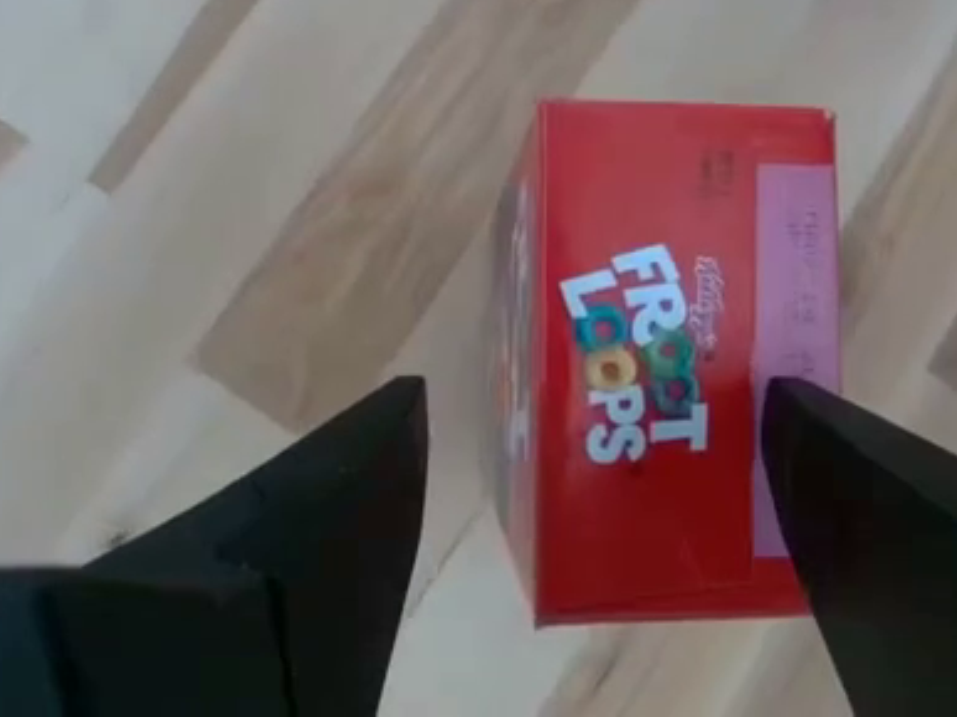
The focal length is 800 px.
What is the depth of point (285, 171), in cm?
22.7
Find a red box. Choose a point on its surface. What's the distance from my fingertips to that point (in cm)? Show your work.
Where the fingertips would meet: pixel (599, 415), depth: about 10.9 cm
Red box: pixel (668, 208), depth: about 11.1 cm
Ahead = object depth - fingertip depth = 11.1 - 10.9 = 0.2 cm
Right of the fingertips: about 1.0 cm
Down from the fingertips: about -2.8 cm
Distance = sqrt(ahead^2 + right^2 + down^2) = sqrt(0.2^2 + 1.0^2 + (-2.8)^2) = 3.0 cm
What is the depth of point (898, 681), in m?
0.074
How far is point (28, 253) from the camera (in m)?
0.219
